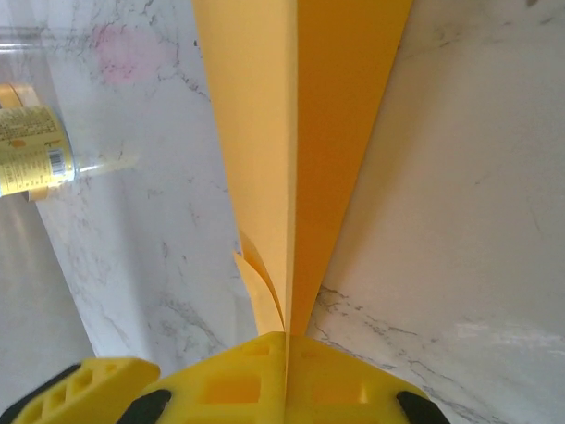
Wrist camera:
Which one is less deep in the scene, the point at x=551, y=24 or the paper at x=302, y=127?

point at x=551, y=24

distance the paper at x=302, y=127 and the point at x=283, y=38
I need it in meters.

0.025

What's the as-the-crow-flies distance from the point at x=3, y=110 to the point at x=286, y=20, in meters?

0.324

